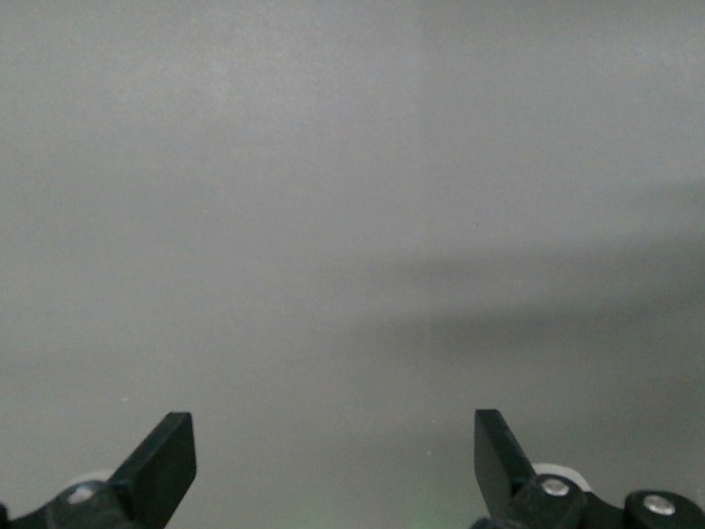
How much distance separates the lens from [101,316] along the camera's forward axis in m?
0.58

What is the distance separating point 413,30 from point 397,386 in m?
0.41

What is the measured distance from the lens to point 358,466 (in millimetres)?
627

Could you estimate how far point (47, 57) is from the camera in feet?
1.68

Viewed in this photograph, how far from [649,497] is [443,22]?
0.50m

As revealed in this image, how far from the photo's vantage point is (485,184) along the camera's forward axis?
534 mm

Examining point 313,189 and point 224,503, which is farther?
point 224,503

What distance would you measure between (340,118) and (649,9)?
34.2 cm

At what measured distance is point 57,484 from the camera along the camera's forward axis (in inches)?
25.34

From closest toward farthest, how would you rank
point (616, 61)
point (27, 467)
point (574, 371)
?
1. point (616, 61)
2. point (574, 371)
3. point (27, 467)

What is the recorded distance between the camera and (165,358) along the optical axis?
59.6cm

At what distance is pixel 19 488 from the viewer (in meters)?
0.65

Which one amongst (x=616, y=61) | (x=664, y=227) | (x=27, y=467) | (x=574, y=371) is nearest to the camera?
(x=616, y=61)

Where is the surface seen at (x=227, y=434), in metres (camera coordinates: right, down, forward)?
(-0.159, 0.217, 0.620)

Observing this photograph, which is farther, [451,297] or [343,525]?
[343,525]

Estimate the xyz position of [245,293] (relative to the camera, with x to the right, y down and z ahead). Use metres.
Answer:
(-0.127, 0.034, 0.573)

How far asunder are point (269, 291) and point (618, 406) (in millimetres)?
460

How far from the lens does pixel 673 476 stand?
0.62 m

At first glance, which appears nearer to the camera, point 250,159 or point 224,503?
point 250,159

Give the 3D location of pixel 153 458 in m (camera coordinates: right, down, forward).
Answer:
(-0.051, 0.050, 0.125)

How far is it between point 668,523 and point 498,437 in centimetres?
4.4

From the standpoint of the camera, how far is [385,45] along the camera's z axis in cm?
50.1

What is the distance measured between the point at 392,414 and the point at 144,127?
0.45 m
